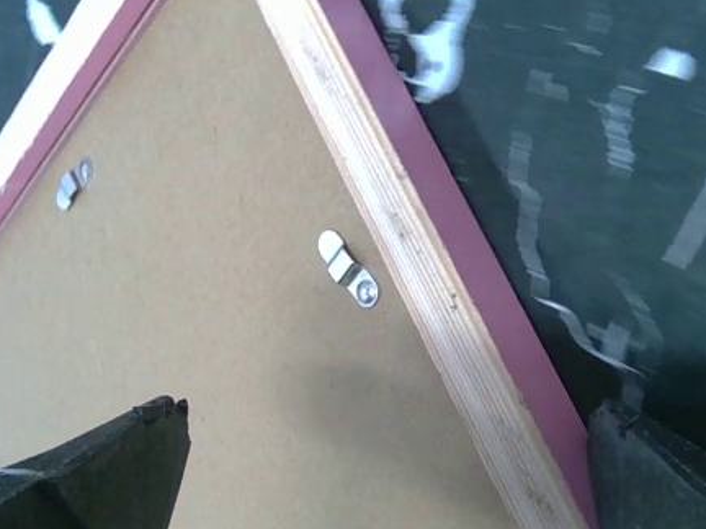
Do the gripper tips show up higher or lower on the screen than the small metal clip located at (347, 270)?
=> lower
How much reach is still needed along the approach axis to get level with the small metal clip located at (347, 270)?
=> approximately 4.4 centimeters
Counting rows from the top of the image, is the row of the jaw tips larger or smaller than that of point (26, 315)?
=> larger
